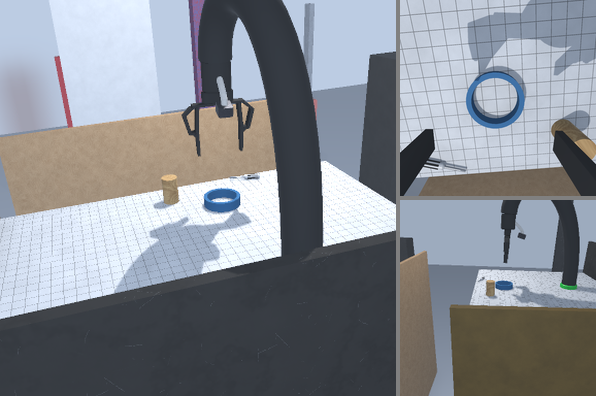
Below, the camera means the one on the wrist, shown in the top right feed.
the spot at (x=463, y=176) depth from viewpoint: 77.0 centimeters
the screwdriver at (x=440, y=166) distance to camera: 28.1 centimeters
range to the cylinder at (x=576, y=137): 21.5 centimeters
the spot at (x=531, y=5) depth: 22.3 centimeters
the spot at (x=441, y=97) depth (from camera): 25.9 centimeters
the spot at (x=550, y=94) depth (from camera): 25.9 centimeters
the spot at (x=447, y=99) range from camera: 25.9 centimeters
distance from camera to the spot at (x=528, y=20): 22.8 centimeters
